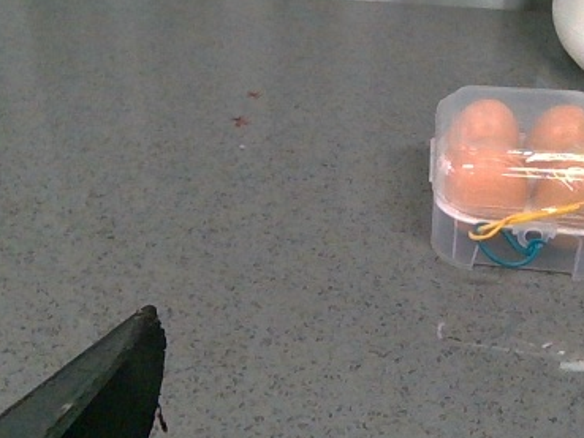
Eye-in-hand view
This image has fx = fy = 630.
Width-wise, the egg at (483, 176) comes in at 4.1 cm.
Measured from the camera, the egg at (483, 176) is 30.9 cm away.
